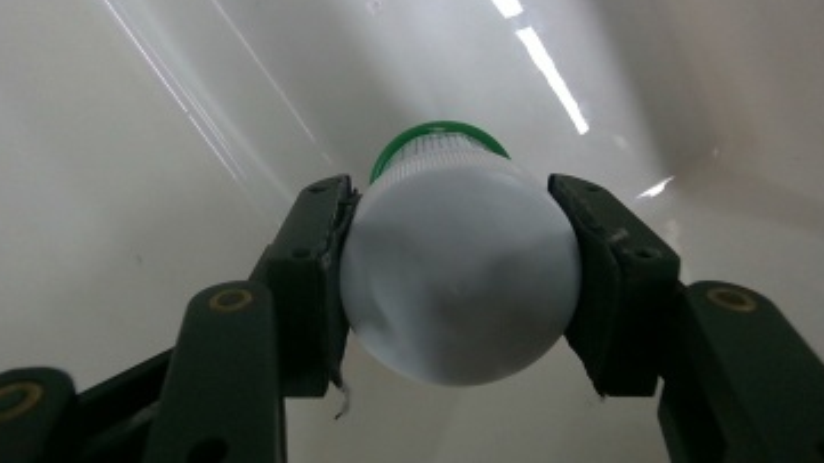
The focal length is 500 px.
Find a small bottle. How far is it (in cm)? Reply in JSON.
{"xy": [459, 263], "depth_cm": 8.1}
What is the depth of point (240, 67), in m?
0.166
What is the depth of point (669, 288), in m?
0.072
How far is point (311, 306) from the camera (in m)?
0.074
